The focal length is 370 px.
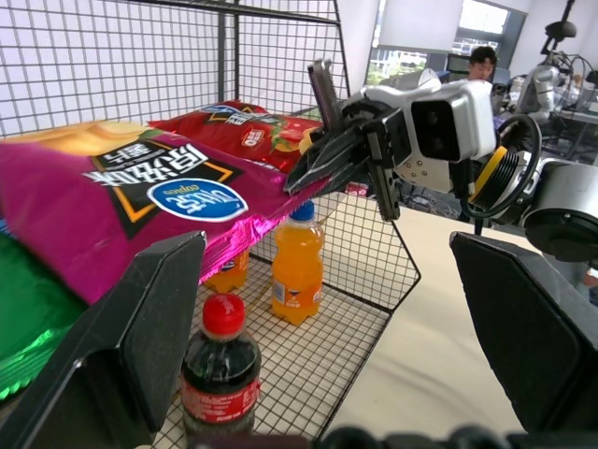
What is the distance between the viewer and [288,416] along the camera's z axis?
345mm

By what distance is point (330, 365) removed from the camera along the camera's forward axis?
0.403 meters

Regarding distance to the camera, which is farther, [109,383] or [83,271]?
[83,271]

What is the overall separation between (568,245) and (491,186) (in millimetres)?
85

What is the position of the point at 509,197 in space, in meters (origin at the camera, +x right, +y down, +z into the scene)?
(0.170, -0.022, 0.296)

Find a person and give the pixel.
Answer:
(484, 62)

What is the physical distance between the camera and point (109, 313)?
0.208 feet

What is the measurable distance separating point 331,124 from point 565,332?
0.214m

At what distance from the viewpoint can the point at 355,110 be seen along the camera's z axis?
0.256 m

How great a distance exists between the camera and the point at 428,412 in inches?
14.14

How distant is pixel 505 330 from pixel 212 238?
110mm

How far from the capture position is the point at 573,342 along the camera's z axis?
0.198ft

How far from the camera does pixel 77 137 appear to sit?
23.2 cm

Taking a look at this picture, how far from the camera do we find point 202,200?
178 mm

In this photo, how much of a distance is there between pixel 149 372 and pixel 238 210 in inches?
4.52

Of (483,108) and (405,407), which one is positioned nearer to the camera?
(483,108)

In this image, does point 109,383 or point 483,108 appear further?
point 483,108

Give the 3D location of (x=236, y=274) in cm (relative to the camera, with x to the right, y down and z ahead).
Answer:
(-7.9, 6.3, 47.3)
